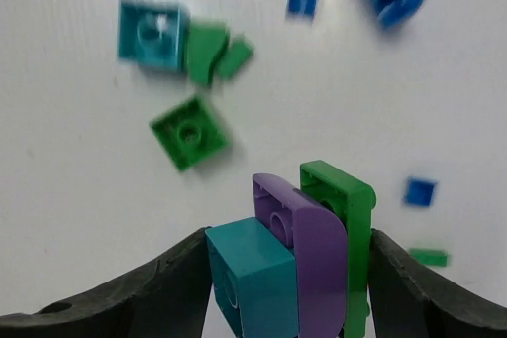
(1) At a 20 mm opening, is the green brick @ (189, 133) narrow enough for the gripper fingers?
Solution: No
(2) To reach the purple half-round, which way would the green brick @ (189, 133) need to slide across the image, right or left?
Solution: Right
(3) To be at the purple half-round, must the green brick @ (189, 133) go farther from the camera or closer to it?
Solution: Closer
